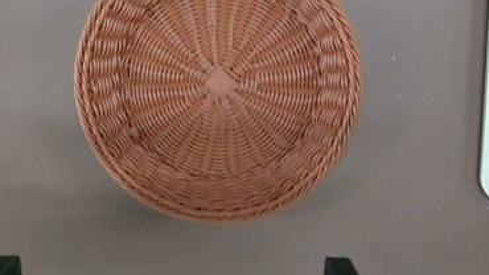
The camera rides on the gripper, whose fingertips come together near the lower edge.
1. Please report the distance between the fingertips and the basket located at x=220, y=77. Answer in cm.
41.2
